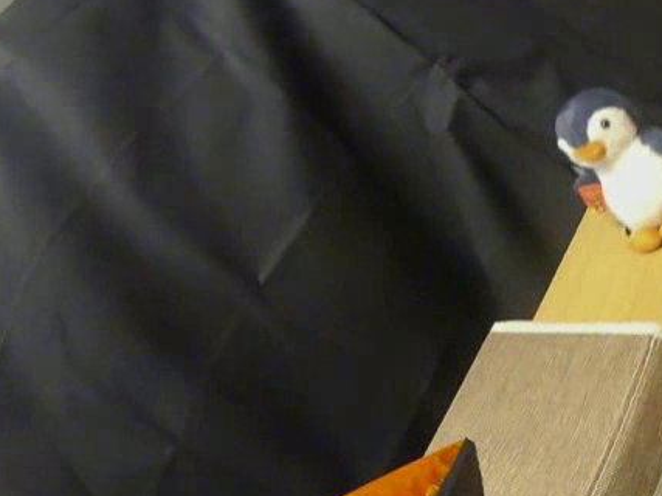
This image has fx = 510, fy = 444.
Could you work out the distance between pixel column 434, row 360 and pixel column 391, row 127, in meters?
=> 0.549
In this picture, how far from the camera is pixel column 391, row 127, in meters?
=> 1.036
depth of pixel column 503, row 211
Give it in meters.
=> 1.024
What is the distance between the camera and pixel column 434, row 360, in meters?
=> 0.999
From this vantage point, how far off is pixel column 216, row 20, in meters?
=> 1.097
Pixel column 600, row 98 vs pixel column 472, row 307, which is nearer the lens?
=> pixel column 600, row 98
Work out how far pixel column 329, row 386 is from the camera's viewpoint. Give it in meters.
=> 0.959
